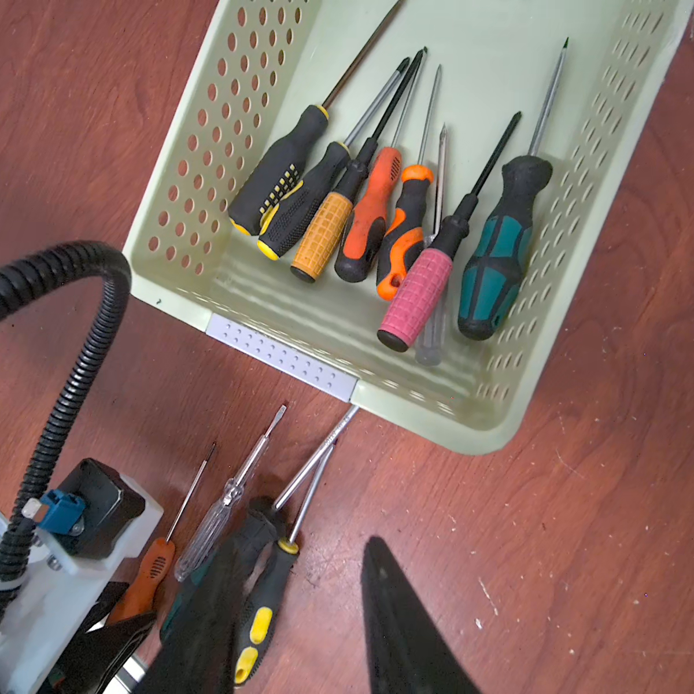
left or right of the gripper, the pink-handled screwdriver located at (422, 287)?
right
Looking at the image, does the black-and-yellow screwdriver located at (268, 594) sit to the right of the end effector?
nope
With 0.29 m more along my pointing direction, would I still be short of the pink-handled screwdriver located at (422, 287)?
nope
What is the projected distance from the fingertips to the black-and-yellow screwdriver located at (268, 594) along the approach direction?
8.6 cm
